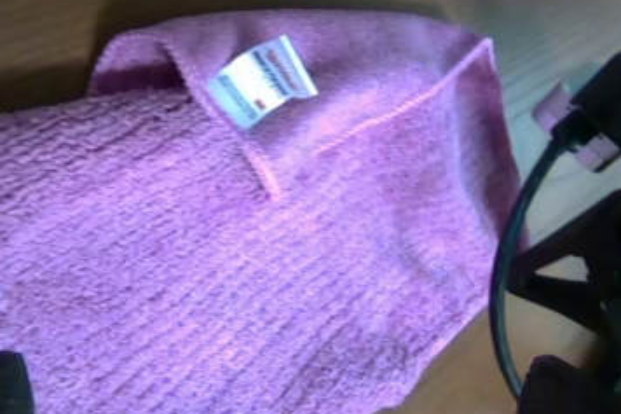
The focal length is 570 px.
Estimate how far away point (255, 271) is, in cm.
21.4
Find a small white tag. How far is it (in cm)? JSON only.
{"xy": [267, 77], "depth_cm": 17.9}
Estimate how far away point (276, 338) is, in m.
0.226
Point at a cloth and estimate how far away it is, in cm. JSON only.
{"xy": [224, 275], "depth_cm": 20.1}
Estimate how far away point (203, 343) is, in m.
0.199
